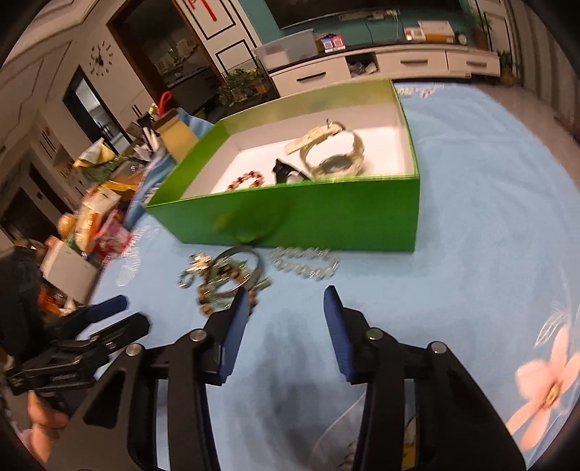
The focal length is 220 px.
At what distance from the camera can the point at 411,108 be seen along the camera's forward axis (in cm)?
27.6

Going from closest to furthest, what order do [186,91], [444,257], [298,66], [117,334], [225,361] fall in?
1. [225,361]
2. [117,334]
3. [444,257]
4. [298,66]
5. [186,91]

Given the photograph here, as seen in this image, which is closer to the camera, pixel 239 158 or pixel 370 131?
pixel 370 131

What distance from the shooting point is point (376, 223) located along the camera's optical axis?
0.138 metres

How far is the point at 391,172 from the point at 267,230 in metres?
0.141

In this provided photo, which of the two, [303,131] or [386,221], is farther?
[303,131]

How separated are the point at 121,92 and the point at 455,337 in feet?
10.735

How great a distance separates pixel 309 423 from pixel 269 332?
76 mm

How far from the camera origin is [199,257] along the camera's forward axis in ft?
0.732

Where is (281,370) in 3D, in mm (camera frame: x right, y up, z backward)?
(-4, -95, -136)

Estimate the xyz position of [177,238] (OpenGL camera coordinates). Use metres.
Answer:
(-0.143, -0.004, -0.267)

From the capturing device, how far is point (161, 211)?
216 mm

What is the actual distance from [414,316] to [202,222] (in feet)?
0.652

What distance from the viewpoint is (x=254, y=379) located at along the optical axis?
137mm

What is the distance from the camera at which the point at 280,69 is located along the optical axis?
1376 millimetres

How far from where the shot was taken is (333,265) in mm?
173

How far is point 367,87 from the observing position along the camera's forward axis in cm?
22.4

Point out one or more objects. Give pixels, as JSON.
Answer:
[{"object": "wall clock", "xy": [99, 60]}]
